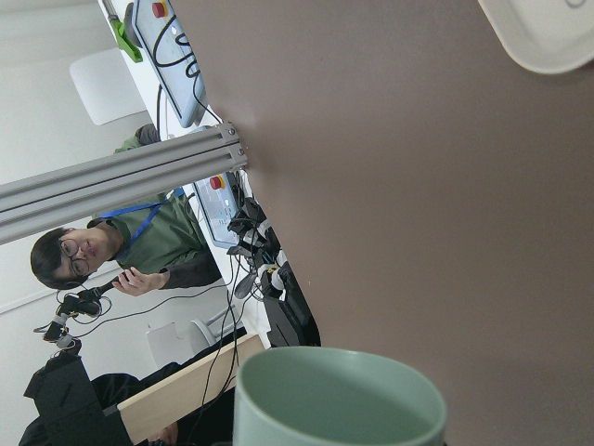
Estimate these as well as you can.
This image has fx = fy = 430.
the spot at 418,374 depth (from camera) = 17.3 cm
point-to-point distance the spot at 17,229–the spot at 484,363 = 51.9 cm
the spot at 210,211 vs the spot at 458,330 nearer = the spot at 458,330
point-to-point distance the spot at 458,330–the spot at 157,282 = 113.6 cm
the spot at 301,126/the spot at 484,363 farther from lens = the spot at 301,126
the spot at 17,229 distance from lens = 49.4 cm
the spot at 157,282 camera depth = 137.3 cm
